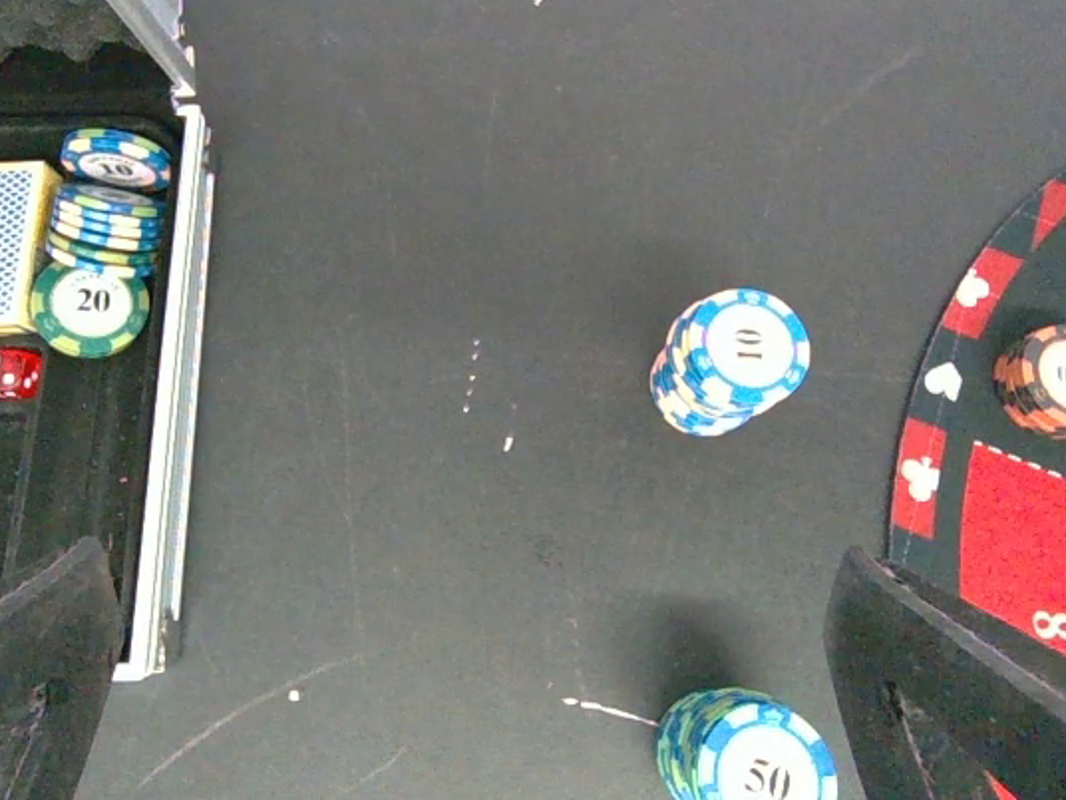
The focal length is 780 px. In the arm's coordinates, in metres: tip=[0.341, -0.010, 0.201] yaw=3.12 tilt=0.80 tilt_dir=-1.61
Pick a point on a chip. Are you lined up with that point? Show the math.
Chip: at (90, 313)
Spot straight below the gripper: (463, 608)
Error right in the image ≈ -0.137 m
Error up in the image ≈ 0.100 m
Image right, in the arm's axes = (cos(yaw), sin(yaw)) = (cos(3.12), sin(3.12)) = (-1.000, 0.022)
Image up, in the arm's axes = (-sin(yaw), cos(yaw)) = (-0.022, -1.000)
Move = error right × image right + error up × image up = -0.137 × (-1.000, 0.022) + 0.100 × (-0.022, -1.000) = (0.135, -0.103) m
Goal = tip + move = (0.341, -0.010) + (0.135, -0.103) = (0.476, -0.113) m
Distance to move = √(0.135² + (-0.103)²) = 0.170 m
Lined up (within 0.02 m)? 0.170 ≥ 0.02, so no
